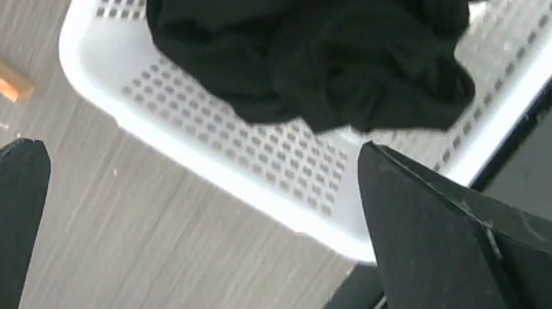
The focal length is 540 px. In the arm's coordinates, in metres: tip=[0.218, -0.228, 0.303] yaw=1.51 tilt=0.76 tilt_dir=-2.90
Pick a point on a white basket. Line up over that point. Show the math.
White basket: pixel (227, 177)
Where the gripper would land: (284, 72)
Error right in the image ≈ -0.039 m
Error up in the image ≈ -0.072 m
Image right, in the arm's axes = (cos(yaw), sin(yaw)) = (cos(1.51), sin(1.51)) = (0.061, 0.998)
Image up, in the arm's axes = (-sin(yaw), cos(yaw)) = (-0.998, 0.061)
Move = error right · image right + error up · image up = -0.039 · (0.061, 0.998) + (-0.072) · (-0.998, 0.061) = (0.069, -0.043) m
Goal = tip + move = (0.218, -0.228) + (0.069, -0.043) = (0.287, -0.271) m
Length of the move = √(0.069² + (-0.043)²) = 0.081 m
Lined up already (within 0.02 m)? 0.081 ≥ 0.02, so no
